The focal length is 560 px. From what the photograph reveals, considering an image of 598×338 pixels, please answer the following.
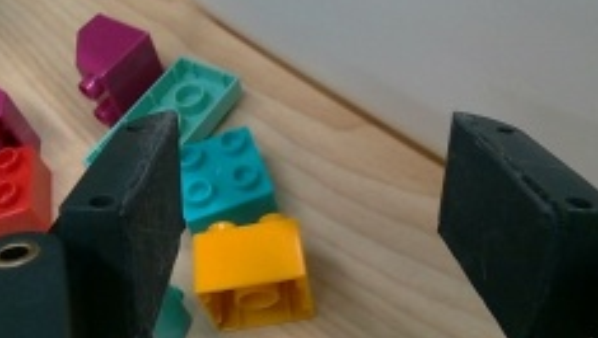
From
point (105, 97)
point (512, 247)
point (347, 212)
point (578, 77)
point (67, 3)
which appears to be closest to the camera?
point (512, 247)

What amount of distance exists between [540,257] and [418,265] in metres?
0.111

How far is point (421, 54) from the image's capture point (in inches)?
6.43

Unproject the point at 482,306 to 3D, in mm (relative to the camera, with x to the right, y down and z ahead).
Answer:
(56, 42, 175)

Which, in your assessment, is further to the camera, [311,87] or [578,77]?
[311,87]

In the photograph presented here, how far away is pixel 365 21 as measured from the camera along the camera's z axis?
0.171 metres

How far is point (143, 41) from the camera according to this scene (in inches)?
8.64

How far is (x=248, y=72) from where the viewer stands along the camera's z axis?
0.246m

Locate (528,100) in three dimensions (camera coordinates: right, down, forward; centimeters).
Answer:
(5.9, -1.8, 14.6)

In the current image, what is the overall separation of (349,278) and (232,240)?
0.045m

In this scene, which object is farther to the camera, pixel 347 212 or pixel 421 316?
pixel 347 212

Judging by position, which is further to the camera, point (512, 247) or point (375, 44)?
point (375, 44)

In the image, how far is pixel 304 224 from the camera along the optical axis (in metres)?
0.198

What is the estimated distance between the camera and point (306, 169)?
0.694 feet

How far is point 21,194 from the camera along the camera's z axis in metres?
0.195

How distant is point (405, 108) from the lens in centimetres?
18.8

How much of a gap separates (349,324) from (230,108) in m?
0.103

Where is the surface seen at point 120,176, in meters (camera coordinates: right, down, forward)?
(-0.026, 0.001, 0.079)

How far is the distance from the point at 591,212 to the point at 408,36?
10.0 centimetres

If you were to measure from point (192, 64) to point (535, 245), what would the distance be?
0.183m

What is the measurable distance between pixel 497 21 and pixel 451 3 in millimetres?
13

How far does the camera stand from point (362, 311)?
178 mm

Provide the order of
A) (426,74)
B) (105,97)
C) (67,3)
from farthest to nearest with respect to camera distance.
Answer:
(67,3) > (105,97) > (426,74)
